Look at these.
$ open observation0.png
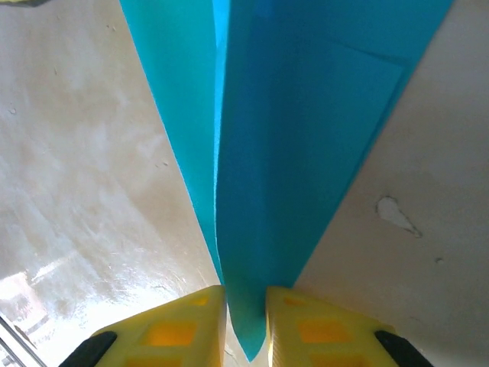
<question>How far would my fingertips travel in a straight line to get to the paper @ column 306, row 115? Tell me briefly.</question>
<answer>That's about 5.8 centimeters.</answer>
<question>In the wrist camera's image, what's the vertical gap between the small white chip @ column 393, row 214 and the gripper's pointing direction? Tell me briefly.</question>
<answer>Around 3.6 centimeters up, I think.</answer>
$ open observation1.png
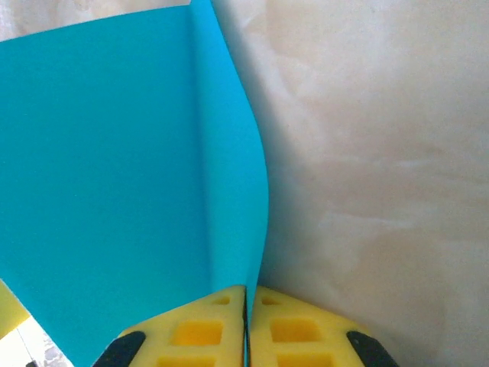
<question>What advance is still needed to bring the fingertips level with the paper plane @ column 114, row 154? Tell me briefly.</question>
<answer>I'd say 3.0 centimeters.</answer>
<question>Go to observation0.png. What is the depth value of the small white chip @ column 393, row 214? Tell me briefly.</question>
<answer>Around 7.1 centimeters.</answer>
